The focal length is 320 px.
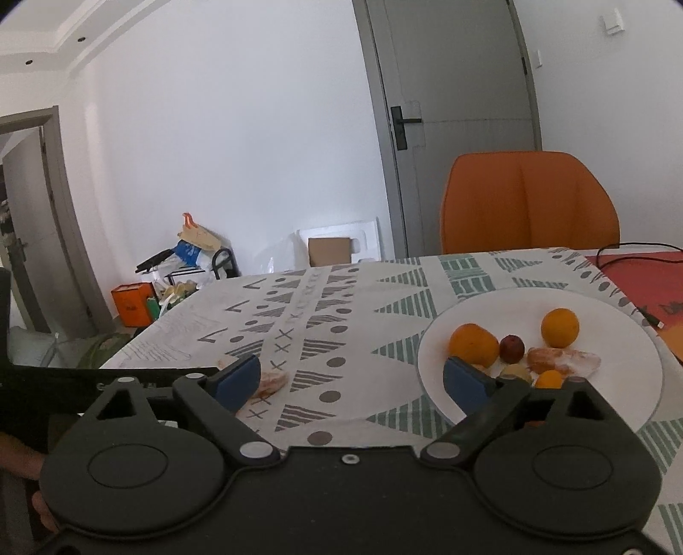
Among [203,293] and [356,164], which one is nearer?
[203,293]

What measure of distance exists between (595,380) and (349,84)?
1684mm

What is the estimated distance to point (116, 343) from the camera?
1.981 m

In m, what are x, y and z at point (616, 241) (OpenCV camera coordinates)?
(0.639, -0.097, 0.566)

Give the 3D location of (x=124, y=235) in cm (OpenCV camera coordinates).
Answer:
(-178.0, -36.3, 202.7)

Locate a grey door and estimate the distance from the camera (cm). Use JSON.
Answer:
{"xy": [461, 107], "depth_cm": 139.2}

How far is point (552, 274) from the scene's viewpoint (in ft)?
1.251

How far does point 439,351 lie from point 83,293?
9.969 ft

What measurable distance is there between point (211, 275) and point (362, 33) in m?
1.621

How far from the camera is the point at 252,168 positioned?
1.706 meters

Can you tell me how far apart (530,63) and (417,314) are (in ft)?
5.571

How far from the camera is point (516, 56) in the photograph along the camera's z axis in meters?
1.207

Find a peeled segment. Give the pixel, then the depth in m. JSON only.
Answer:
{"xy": [564, 361], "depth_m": 0.206}

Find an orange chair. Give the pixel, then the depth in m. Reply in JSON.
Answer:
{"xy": [529, 203], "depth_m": 0.687}

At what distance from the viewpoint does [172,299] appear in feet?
5.703

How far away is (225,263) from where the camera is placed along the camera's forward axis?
6.121 ft

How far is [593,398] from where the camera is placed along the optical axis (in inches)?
2.62

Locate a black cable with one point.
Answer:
[629, 244]

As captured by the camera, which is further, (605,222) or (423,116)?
(423,116)

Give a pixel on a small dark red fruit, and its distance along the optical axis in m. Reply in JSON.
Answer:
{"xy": [511, 348], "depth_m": 0.241}

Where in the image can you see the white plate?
(627,377)

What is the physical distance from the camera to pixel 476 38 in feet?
3.977

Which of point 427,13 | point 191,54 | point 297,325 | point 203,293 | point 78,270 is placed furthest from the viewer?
point 78,270
